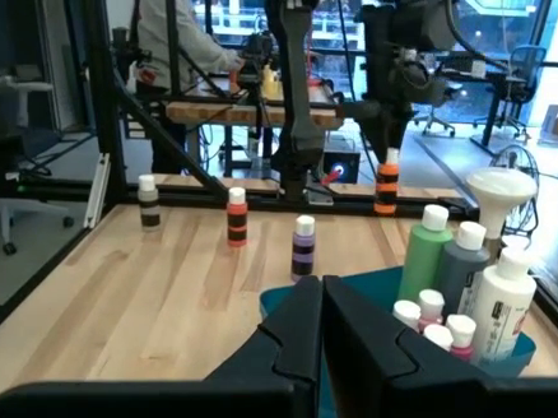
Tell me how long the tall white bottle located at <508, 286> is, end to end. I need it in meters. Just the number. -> 0.114
